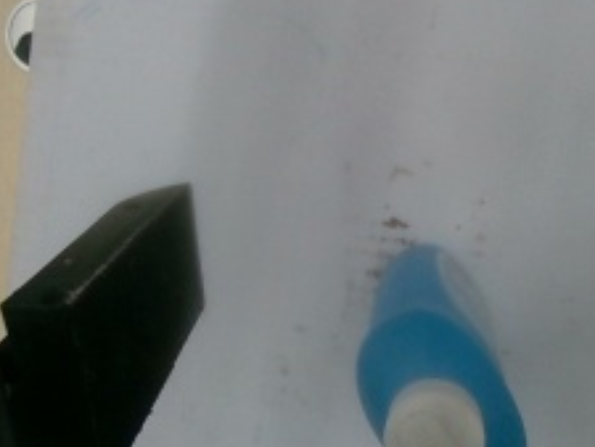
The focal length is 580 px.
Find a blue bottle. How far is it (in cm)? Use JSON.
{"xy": [440, 392], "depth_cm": 18.7}
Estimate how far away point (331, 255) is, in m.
0.376
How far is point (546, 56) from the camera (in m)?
0.350
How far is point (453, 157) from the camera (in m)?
0.361
